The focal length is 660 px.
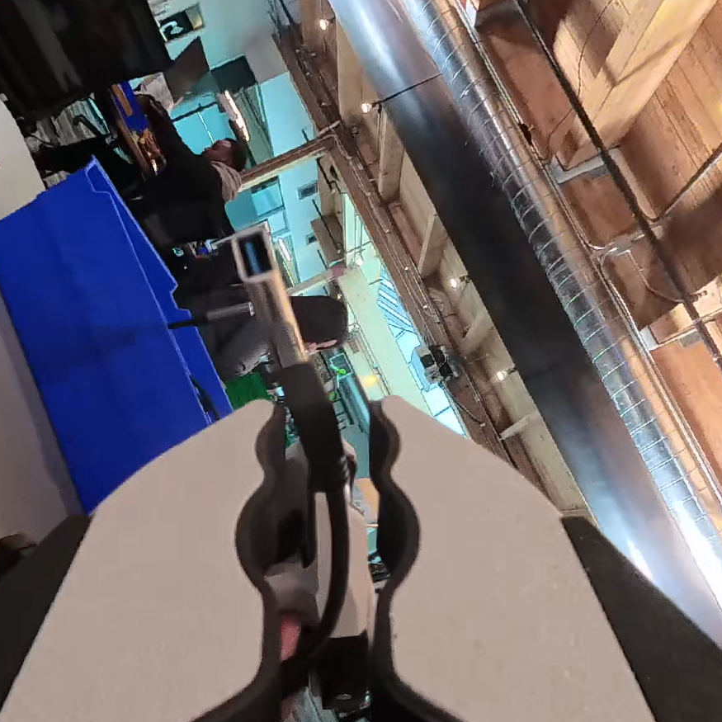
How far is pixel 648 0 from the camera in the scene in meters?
3.300

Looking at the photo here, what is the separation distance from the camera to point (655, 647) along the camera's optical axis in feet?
0.237

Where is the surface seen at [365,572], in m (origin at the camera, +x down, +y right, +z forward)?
(0.069, 0.001, 0.203)

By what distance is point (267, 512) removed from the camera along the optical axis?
101mm

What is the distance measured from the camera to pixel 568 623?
75mm

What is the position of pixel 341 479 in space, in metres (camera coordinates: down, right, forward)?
(0.034, -0.006, 0.177)

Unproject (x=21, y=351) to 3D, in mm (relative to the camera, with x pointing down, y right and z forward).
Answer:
(0, -243, 467)

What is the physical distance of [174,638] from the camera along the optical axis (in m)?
0.071

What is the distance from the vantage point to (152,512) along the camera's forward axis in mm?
91

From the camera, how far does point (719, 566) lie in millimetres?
3726

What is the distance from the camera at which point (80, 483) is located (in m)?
0.433

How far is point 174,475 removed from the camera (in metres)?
0.099
